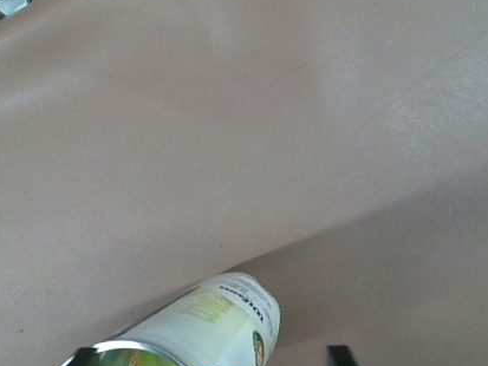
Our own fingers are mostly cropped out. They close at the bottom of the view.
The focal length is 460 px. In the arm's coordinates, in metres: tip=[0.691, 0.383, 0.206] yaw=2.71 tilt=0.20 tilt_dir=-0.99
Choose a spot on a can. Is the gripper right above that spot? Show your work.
Can: at (213, 322)
Spot straight below the gripper: (272, 265)
Gap right in the picture ≈ -0.014 m
Gap up in the picture ≈ -0.003 m
Picture right, in the arm's axes = (cos(yaw), sin(yaw)) = (cos(2.71), sin(2.71)) = (-0.908, 0.418)
Picture up, in the arm's axes = (-sin(yaw), cos(yaw)) = (-0.418, -0.908)
Move = gap right × picture right + gap up × picture up = -0.014 × (-0.908, 0.418) + (-0.003) × (-0.418, -0.908) = (0.014, -0.003) m
Goal = tip + move = (0.691, 0.383) + (0.014, -0.003) = (0.705, 0.380) m
Length of the move = √(0.014² + (-0.003)²) = 0.014 m
Lined up (within 0.02 m)? 0.014 < 0.02, so yes
